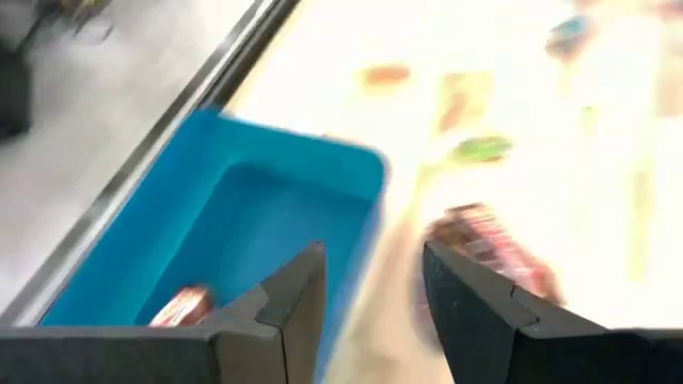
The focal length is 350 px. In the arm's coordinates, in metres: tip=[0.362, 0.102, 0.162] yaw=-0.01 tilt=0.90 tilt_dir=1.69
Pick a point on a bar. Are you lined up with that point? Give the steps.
Bar: pixel (491, 240)
Going straight down, the gripper lands at: (396, 338)
Error right in the image ≈ 0.072 m
Error up in the image ≈ 0.059 m
Image right, in the arm's axes = (cos(yaw), sin(yaw)) = (cos(-0.01), sin(-0.01)) = (1.000, -0.010)
Image up, in the arm's axes = (-sin(yaw), cos(yaw)) = (0.010, 1.000)
Move = error right × image right + error up × image up = 0.072 × (1.000, -0.010) + 0.059 × (0.010, 1.000) = (0.073, 0.058) m
New position = tip + move = (0.362, 0.102) + (0.073, 0.058) = (0.435, 0.160) m
Length of the move = √(0.073² + 0.058²) = 0.093 m
Lined up (within 0.02 m)? 0.093 ≥ 0.02, so no
